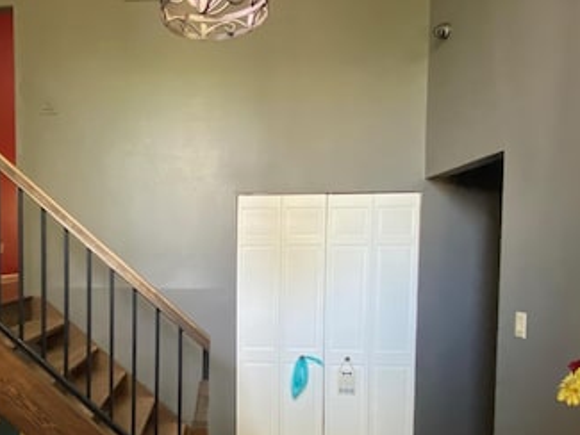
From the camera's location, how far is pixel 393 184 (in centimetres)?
358

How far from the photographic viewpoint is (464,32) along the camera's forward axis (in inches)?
123

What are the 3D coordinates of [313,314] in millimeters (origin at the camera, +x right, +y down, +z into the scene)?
(133, 695, 3388)

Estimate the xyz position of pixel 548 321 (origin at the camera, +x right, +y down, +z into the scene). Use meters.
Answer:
(1.02, 0.45, 2.21)

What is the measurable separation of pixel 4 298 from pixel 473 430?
334cm

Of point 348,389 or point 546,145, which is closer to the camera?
point 546,145

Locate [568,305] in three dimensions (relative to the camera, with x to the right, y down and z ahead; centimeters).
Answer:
(103, 37, 211)

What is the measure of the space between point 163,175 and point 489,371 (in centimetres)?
263

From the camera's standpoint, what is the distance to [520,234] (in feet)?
8.01

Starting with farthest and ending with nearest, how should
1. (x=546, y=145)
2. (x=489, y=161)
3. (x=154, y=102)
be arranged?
(x=154, y=102)
(x=489, y=161)
(x=546, y=145)

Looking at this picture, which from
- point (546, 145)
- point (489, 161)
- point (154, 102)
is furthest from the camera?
point (154, 102)

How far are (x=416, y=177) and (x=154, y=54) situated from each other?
2021 millimetres

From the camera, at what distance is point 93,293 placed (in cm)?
323

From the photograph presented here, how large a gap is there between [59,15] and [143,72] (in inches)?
29.8

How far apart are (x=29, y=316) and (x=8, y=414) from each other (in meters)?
1.23

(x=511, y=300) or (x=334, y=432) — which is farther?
(x=334, y=432)

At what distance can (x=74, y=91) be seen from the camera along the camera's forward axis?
3357 mm

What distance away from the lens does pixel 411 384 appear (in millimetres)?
3445

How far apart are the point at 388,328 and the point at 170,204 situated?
1.76m

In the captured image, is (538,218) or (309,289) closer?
(538,218)

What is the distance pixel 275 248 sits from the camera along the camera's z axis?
3.43m

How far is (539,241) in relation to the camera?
90.5 inches

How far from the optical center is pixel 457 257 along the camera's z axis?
357 cm
